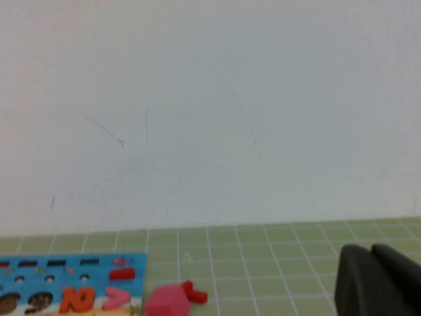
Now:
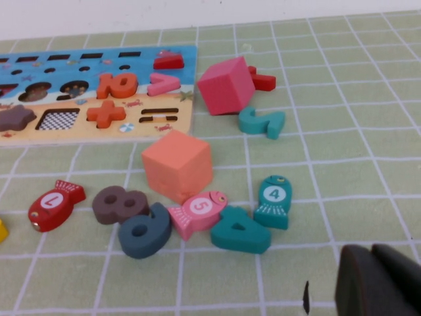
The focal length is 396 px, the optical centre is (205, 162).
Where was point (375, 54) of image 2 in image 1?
[284, 268]
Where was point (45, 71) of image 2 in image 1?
[15, 279]
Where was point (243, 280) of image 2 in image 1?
out of view
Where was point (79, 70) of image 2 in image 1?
[45, 279]
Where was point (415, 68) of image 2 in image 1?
[312, 284]
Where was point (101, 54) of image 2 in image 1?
[65, 261]
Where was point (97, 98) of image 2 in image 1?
[60, 312]
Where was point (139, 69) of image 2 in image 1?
[96, 279]
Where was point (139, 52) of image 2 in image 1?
[98, 260]
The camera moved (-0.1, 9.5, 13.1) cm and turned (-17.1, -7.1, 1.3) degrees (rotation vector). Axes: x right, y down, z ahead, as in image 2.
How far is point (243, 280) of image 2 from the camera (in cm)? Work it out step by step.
Same point in image 1: out of view, so can't triangulate
Estimated depth ≈ 23.8 cm
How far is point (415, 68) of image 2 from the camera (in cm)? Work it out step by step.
Same point in image 1: (312, 284)
Lens distortion: small
With the camera's turn undone = (312, 284) rotated by (17.1, 7.1, -1.3) degrees = (362, 161)
Parallax in y = 161 - 68 = 93 px
Pixels from centre = 161 - 162 = -1 px
Depth = (focal length * move down - pixels from centre * move ahead) / parallax = (396 * 9.5 - (-1) * 13.1) / 93 = (3762 - (-13.1)) / 93 = 3775.1 / 93 = 40.6 cm
